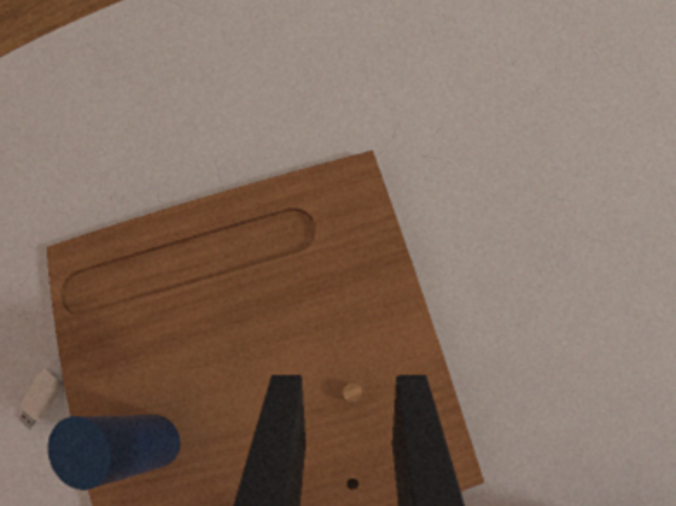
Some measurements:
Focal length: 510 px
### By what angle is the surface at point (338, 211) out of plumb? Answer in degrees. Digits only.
90

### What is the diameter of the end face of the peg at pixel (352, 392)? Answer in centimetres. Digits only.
0.8

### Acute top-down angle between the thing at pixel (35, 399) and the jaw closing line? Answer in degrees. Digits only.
59

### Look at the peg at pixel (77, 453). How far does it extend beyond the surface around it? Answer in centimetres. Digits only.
6.6

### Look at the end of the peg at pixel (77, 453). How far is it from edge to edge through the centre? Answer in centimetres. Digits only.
2.3

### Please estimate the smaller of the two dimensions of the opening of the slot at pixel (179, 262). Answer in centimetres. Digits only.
2.1

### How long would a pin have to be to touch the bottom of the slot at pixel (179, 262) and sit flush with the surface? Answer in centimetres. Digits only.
0.4

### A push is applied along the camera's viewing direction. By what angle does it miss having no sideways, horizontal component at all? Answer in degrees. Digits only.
16

